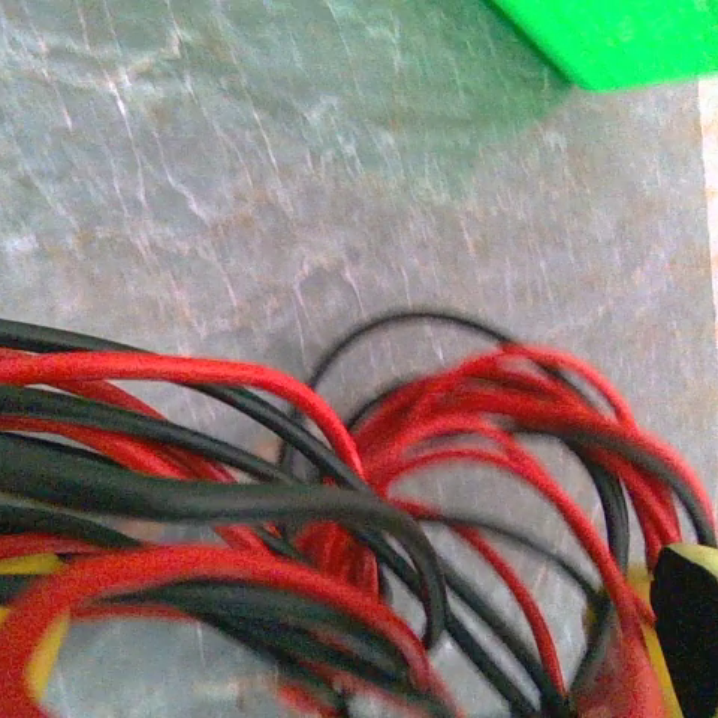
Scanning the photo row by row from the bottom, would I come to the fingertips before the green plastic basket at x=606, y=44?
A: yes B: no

A: yes

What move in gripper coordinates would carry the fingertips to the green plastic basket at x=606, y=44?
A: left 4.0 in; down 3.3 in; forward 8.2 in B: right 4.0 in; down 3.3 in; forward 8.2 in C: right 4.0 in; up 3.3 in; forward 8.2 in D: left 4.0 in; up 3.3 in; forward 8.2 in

C: right 4.0 in; up 3.3 in; forward 8.2 in

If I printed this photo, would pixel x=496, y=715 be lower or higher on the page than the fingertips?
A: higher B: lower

B: lower

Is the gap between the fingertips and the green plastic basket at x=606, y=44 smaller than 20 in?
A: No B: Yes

B: Yes

